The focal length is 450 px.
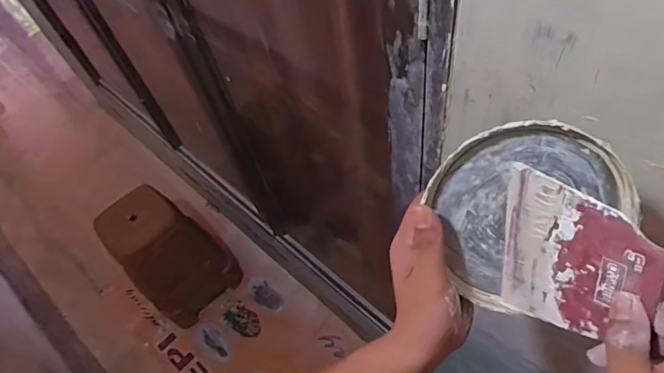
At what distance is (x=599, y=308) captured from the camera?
0.282 m

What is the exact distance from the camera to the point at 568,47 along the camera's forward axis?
38.3 cm

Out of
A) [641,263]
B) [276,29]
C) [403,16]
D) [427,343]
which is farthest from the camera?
[276,29]

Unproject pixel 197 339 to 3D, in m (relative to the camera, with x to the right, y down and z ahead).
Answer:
(-0.574, 0.664, 1.947)

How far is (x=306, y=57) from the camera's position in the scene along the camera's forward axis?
145.5 centimetres

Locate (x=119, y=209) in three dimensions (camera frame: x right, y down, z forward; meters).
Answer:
(-0.782, 0.089, 1.732)

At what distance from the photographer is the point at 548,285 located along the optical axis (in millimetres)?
310

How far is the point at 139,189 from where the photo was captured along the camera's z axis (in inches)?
70.86

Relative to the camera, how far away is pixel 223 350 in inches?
76.09

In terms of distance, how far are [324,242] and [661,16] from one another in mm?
2068

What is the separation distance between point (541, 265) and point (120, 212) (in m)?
1.703

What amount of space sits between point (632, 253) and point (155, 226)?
175.7cm

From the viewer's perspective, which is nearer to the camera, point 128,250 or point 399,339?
point 399,339

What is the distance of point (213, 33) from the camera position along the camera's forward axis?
110.0 cm

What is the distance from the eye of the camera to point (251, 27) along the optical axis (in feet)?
4.055

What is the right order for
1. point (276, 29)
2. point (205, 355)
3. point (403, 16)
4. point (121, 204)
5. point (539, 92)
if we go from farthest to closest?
point (205, 355), point (121, 204), point (276, 29), point (403, 16), point (539, 92)

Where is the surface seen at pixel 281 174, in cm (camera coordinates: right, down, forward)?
(-21.4, -4.5, 196.0)

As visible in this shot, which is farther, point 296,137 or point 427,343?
point 296,137

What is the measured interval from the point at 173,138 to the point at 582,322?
1.993m

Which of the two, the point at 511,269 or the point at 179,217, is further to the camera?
the point at 179,217

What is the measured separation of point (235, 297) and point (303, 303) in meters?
0.304

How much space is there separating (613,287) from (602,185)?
7.9cm

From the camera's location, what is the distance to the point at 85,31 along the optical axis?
2472mm
